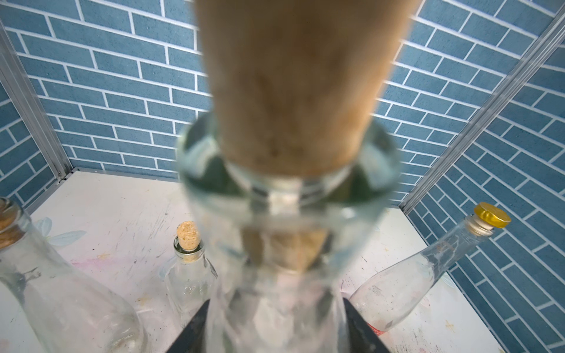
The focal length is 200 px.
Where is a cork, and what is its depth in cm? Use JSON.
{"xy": [187, 232], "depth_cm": 19.5}
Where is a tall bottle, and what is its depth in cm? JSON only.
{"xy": [387, 297], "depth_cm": 31.1}
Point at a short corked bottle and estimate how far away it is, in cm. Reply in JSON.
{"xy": [191, 275], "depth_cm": 22.1}
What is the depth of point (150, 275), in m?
0.41
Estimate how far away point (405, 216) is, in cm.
76.0
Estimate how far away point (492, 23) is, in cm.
44.3
